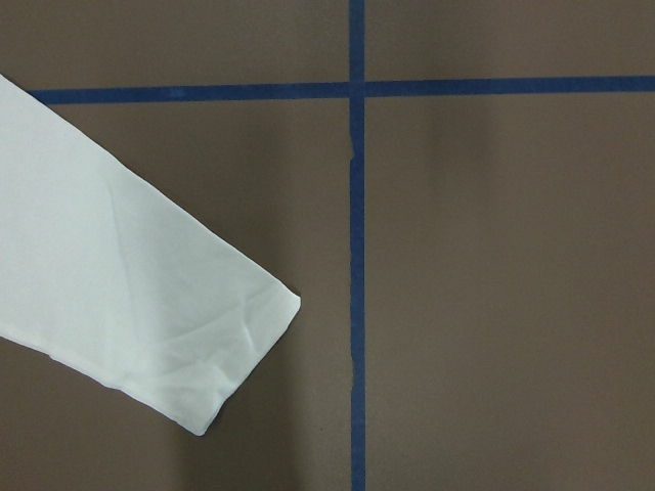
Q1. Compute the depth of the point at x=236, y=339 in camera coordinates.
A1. I'd estimate 12.9 inches.

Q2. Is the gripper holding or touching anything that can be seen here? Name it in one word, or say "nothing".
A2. Nothing

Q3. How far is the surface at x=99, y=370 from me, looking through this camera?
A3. Around 13.2 inches.

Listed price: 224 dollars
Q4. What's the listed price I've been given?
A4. The listed price is 224 dollars.

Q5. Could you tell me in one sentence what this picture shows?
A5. A piece of white fabric lies on the left of a brown surface crossed by two dark blue lines.

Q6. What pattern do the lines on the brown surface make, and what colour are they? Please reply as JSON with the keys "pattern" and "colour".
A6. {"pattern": "cross", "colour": "dark blue"}

